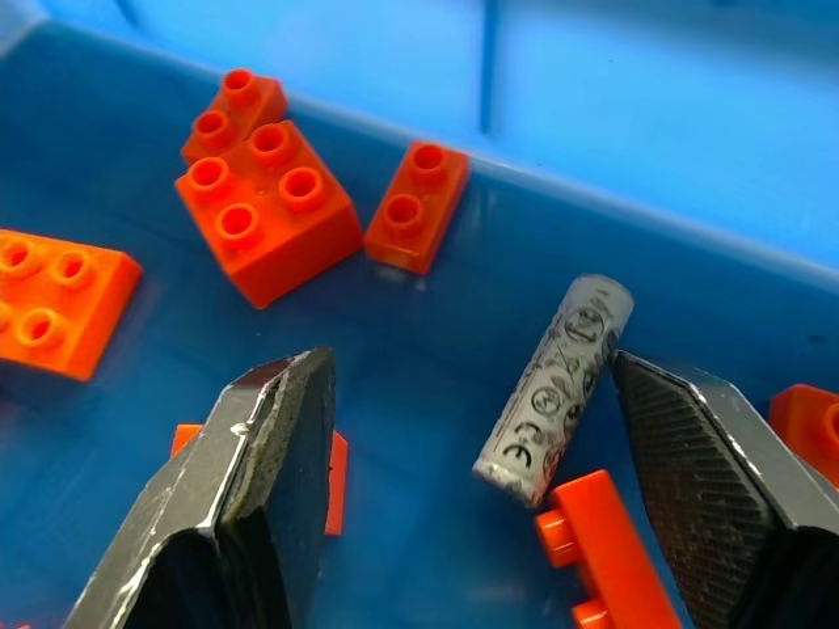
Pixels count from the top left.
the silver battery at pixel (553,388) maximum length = 4.7 centimetres
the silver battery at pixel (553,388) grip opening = 1.3 centimetres
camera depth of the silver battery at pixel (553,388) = 10.1 centimetres
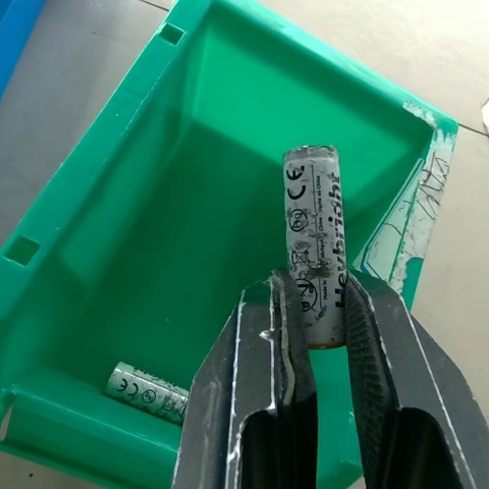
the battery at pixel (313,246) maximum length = 5.1 centimetres
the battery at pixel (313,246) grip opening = 1.4 centimetres
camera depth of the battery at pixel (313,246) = 9.7 centimetres
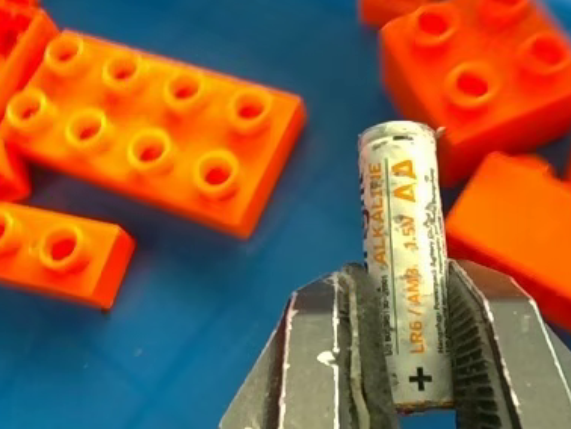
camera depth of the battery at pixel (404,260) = 9.2 centimetres
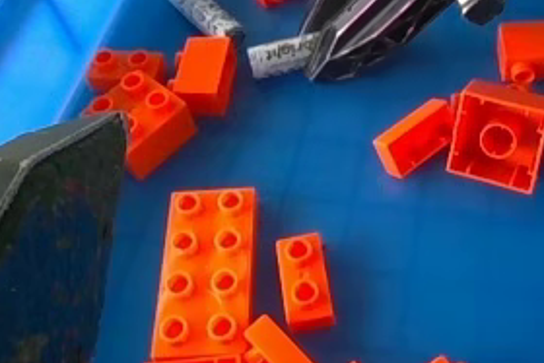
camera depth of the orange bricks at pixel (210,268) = 24.9 centimetres
